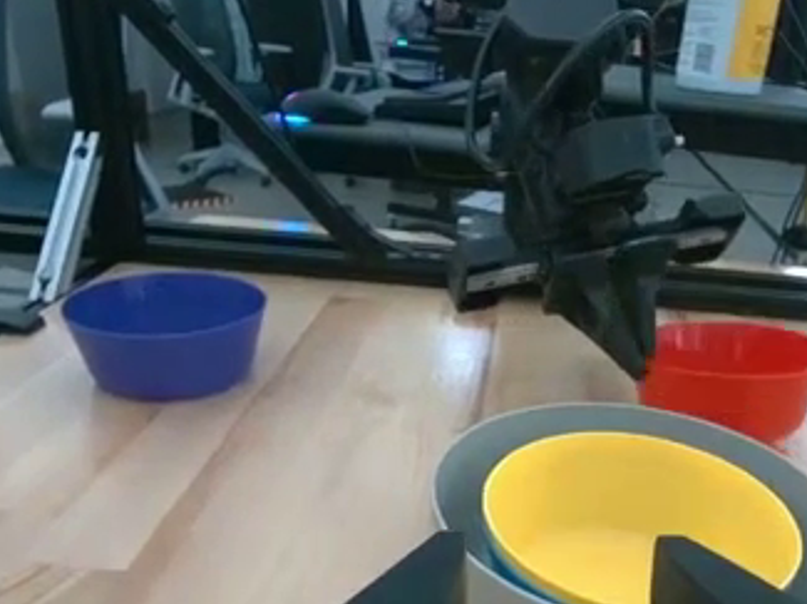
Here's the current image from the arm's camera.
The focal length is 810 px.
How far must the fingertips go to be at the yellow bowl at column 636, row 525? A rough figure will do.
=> around 25 cm
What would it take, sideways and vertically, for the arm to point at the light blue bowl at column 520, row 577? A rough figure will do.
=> left 0 cm, then down 9 cm
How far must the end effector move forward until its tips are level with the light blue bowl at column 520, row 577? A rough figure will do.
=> around 14 cm
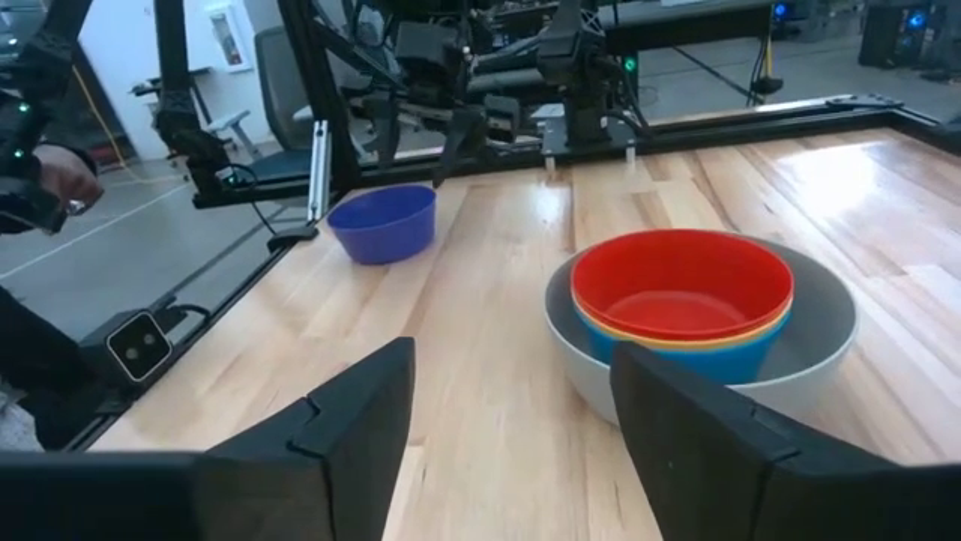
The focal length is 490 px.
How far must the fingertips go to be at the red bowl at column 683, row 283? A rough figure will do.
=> around 25 cm
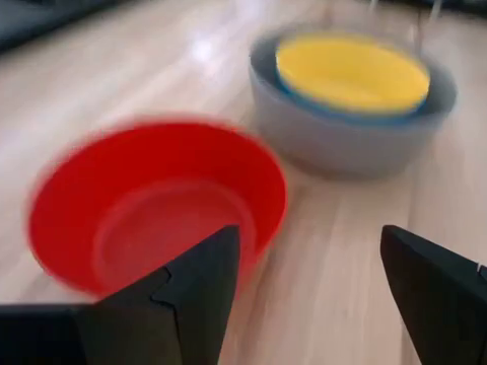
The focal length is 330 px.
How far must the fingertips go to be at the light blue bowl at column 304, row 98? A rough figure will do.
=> around 14 cm
